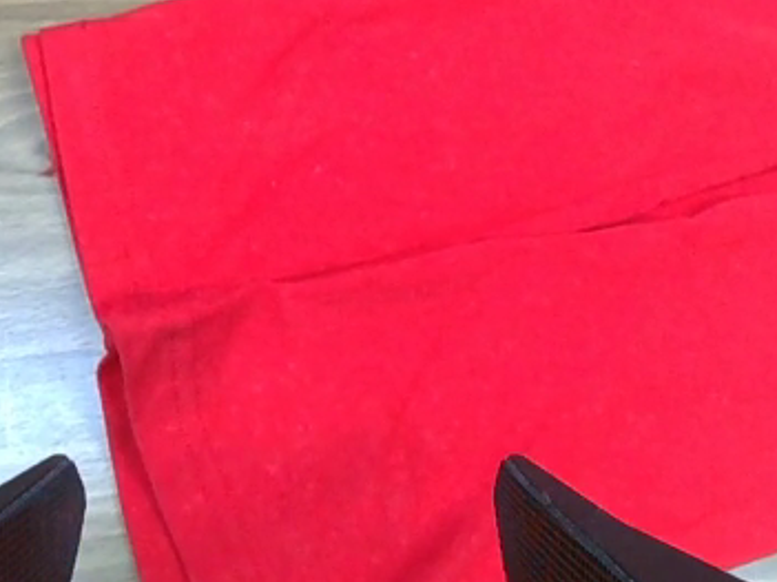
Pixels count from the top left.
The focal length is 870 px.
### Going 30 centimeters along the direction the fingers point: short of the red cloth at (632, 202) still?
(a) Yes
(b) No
b

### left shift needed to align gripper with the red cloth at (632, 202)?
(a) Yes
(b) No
b

